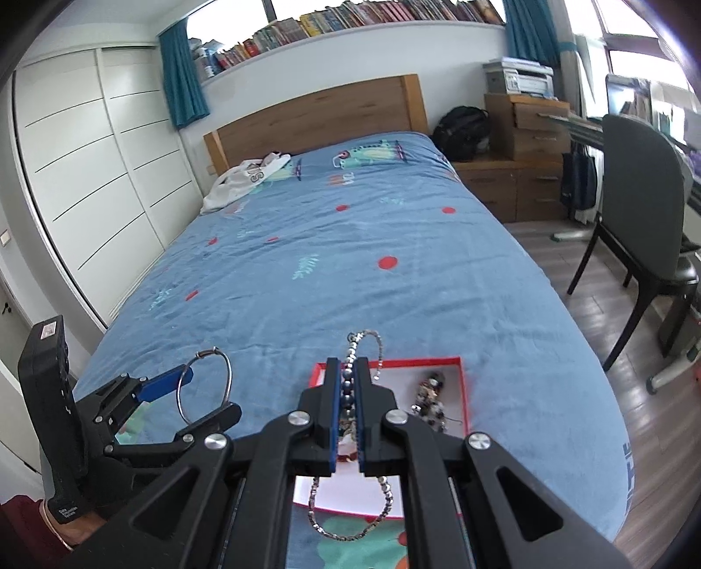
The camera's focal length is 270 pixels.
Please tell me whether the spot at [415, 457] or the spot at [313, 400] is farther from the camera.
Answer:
The spot at [313, 400].
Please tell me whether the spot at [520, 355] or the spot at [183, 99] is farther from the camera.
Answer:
The spot at [183, 99].
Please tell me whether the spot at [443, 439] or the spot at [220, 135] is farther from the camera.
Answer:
The spot at [220, 135].
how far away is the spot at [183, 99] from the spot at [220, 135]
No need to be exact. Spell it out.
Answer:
Four hundred sixty-nine millimetres.
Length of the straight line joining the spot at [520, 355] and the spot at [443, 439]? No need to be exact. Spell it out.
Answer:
Three hundred forty-three millimetres.
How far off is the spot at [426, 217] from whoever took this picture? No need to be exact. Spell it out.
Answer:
Seven hundred eighteen millimetres.
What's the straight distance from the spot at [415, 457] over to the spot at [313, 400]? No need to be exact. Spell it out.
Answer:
Forty-three millimetres.
